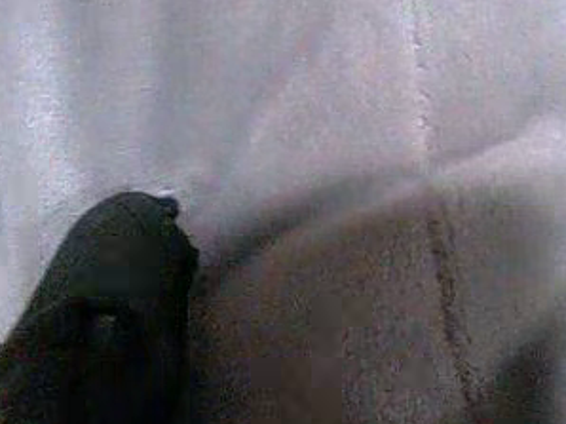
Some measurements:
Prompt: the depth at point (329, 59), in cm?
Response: 8.5 centimeters from the camera.

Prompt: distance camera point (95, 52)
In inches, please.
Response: The camera is 4.1 inches from point (95, 52).

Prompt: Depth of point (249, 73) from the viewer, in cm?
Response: 9.1 centimeters or so.

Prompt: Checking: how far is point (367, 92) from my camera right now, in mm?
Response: It's 83 millimeters away.

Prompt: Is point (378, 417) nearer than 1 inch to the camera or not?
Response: No

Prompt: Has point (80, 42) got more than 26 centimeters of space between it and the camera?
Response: No

